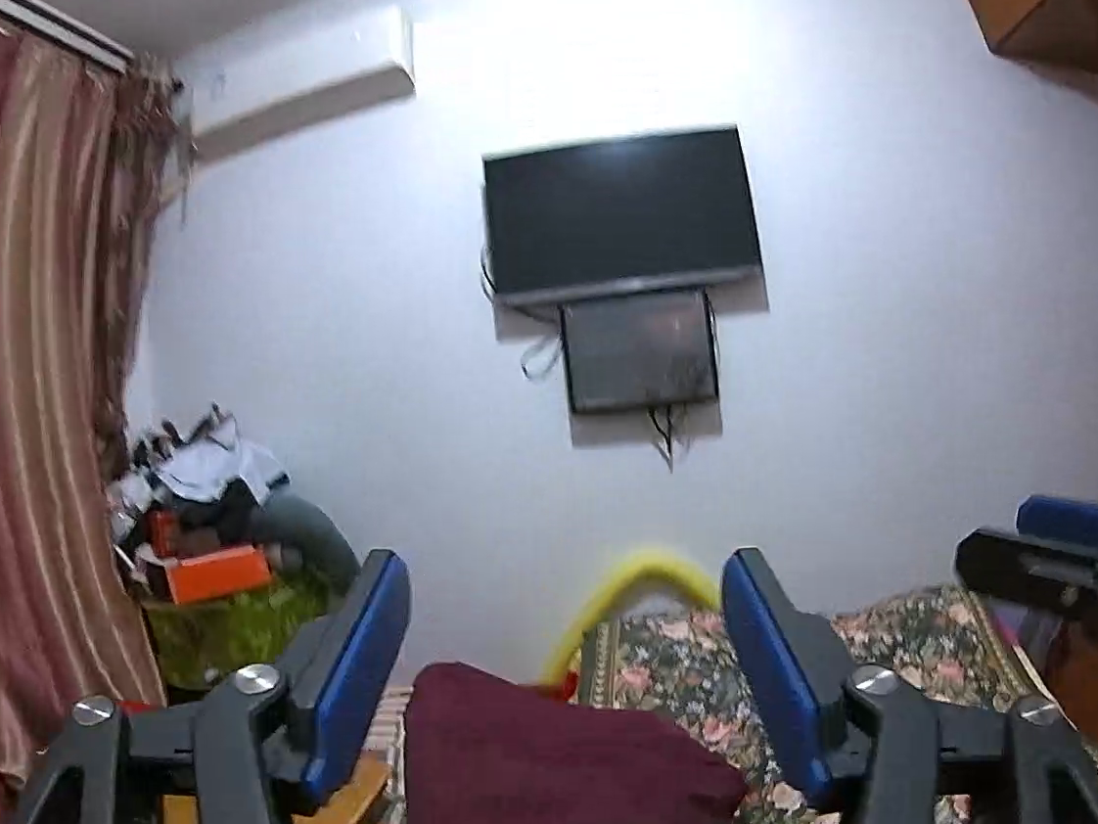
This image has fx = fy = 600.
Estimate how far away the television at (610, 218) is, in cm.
154.8
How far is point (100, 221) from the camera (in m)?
1.392
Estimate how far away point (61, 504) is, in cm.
110.1
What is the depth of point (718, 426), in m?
1.530
